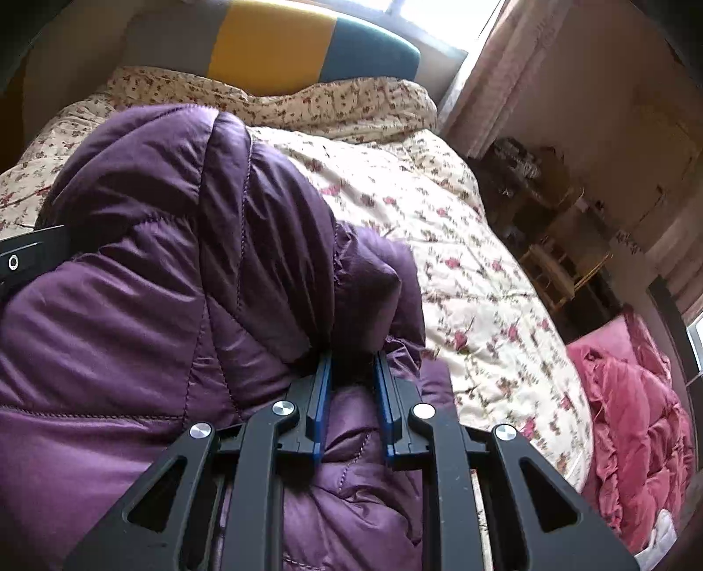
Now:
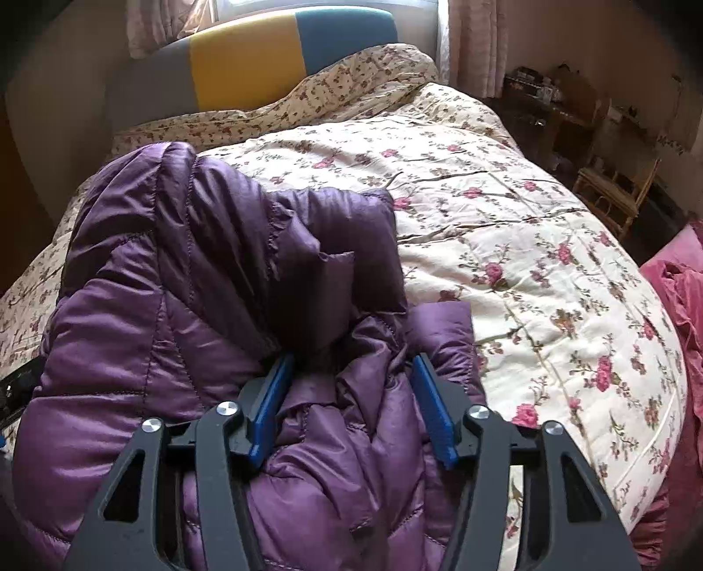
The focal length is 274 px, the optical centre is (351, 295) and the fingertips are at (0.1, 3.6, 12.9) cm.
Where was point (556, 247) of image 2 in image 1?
[508, 326]
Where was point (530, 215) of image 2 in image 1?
[493, 293]
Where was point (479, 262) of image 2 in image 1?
[451, 328]
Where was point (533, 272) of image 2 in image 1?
[488, 344]
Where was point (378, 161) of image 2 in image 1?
[381, 208]
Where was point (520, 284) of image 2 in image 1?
[478, 352]
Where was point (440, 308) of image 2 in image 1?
[428, 362]
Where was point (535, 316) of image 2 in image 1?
[485, 380]
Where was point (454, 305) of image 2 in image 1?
[436, 361]
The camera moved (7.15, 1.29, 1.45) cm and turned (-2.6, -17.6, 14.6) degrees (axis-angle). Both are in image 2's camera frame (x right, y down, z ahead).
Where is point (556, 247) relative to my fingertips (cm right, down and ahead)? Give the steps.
In image 1: (508, 326)
Lens distortion: too large to triangulate
Estimated depth ≈ 20.4 cm
Right of the camera ≈ 19.6 cm
Down from the camera ≈ -4.6 cm
Offset = (right, down, depth) - fingertips = (19.6, -4.6, 20.4) - (0.1, 3.6, 12.9) = (19.5, -8.2, 7.5) cm
Between the fingers? no
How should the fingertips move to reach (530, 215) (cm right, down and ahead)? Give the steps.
In image 1: (493, 293)
Lens distortion: too large to triangulate
Estimated depth ≈ 23.4 cm
Right of the camera ≈ 18.9 cm
Down from the camera ≈ -8.6 cm
Offset = (right, down, depth) - fingertips = (18.9, -8.6, 23.4) - (0.1, 3.6, 12.9) = (18.8, -12.2, 10.5) cm
Between the fingers? no
